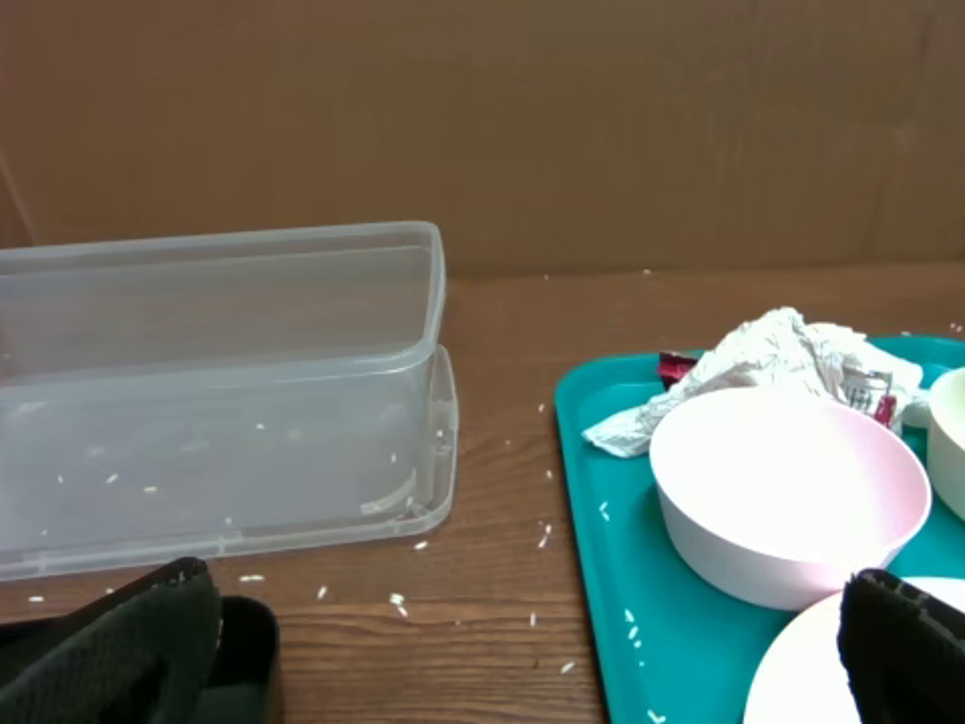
Give the along-axis distance from the fingertip plane to the teal tray @ column 676, row 676. (Unit: inches) Return JSON.
Answer: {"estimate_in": 4.2}
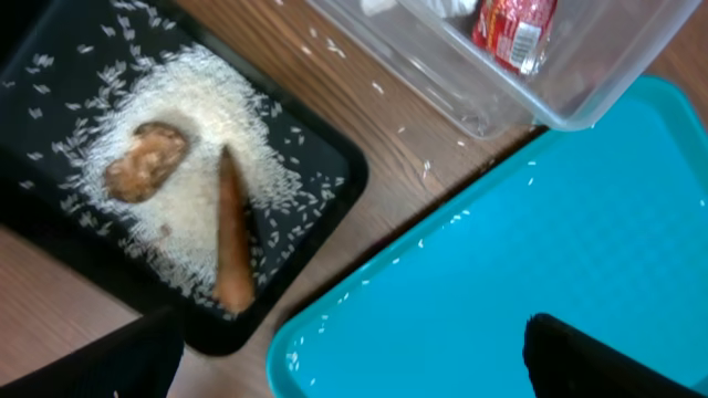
Give the along-axis distance from the fingertip plane to the black tray @ column 72, row 18. (Unit: inches) Return JSON.
Answer: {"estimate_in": 8.5}
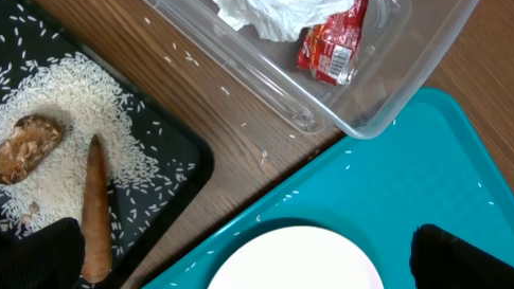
Give the along-axis distance from the fingertip plane to the white plate @ column 301, row 267. (Unit: inches) Return JSON.
Answer: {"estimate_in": 6.6}
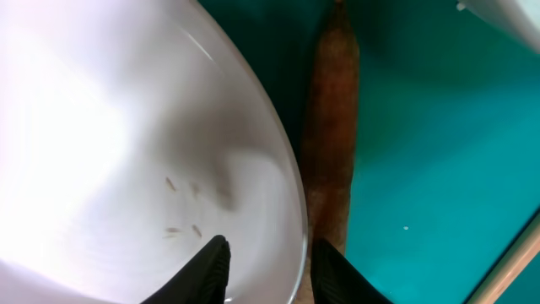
Give the along-axis distance from the fingertip plane to the wooden stick @ column 524, row 250. (Unit: inches) Return JSON.
Answer: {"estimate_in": 0.6}
